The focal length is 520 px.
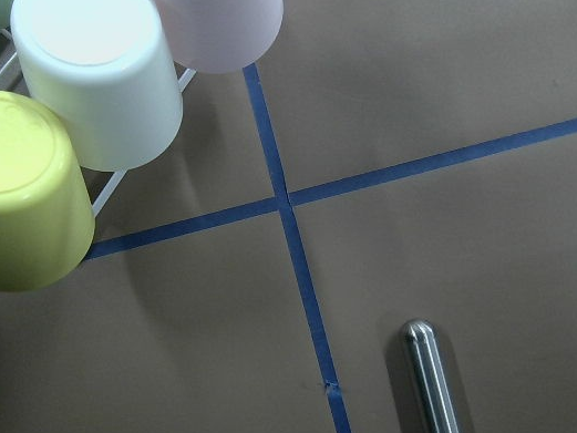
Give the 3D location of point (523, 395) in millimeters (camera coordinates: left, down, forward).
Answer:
(-164, 125, 353)

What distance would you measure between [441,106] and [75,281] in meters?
0.279

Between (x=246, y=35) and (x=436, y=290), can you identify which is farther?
(x=436, y=290)

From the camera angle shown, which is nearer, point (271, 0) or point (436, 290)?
point (271, 0)

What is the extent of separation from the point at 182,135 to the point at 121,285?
111mm

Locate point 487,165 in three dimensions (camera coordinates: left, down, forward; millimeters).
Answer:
(-138, -35, 356)

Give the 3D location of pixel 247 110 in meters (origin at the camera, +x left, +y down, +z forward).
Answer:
(0.028, -0.073, 0.358)

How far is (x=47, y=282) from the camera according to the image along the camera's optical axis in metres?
0.257

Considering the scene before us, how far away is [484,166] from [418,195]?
0.165 ft

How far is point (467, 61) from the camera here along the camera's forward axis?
1.173ft

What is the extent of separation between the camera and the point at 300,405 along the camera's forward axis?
1.158 ft

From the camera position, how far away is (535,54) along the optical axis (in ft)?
1.173

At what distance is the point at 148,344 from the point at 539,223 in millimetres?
283

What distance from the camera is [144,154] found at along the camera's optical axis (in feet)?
0.851

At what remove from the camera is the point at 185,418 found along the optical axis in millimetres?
353

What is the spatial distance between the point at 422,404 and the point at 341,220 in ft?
0.443

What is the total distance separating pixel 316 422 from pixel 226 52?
248mm

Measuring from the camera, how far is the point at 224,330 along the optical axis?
0.354 metres

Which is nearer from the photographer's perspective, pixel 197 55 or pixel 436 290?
pixel 197 55

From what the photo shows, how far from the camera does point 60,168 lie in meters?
0.215

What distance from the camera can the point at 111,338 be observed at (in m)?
0.354
